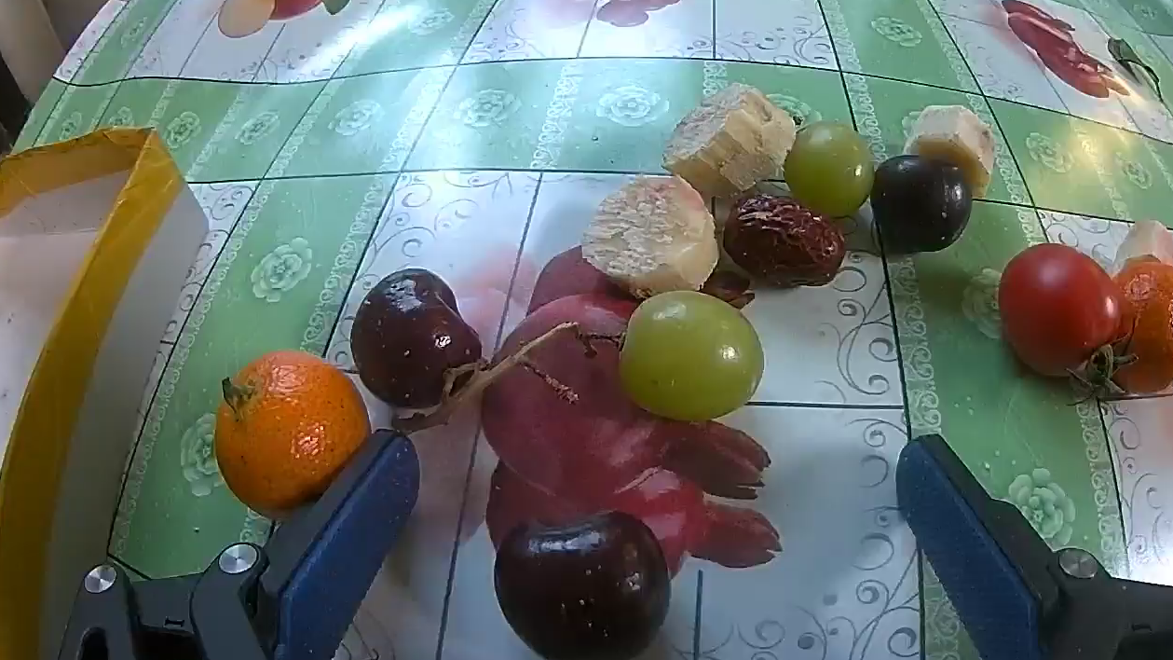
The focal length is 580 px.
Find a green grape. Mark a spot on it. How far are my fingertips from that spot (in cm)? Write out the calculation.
Where the fingertips would meet: at (657, 435), depth ~ 13.1 cm
Green grape: at (691, 355), depth ~ 10.8 cm
Ahead = object depth - fingertip depth = 10.8 - 13.1 = -2.3 cm
Right of the fingertips ~ 0.7 cm
Down from the fingertips ~ -2.2 cm
Total distance = sqrt(ahead**2 + right**2 + down**2) = sqrt((-2.3)**2 + 0.7**2 + (-2.2)**2) = 3.3 cm
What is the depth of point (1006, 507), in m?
0.076
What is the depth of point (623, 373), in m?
0.114
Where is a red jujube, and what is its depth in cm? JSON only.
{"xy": [784, 241], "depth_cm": 13.1}
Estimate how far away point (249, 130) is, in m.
0.184
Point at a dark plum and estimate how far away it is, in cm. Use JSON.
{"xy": [582, 586], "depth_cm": 8.1}
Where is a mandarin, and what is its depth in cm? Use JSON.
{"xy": [291, 430], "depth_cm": 8.8}
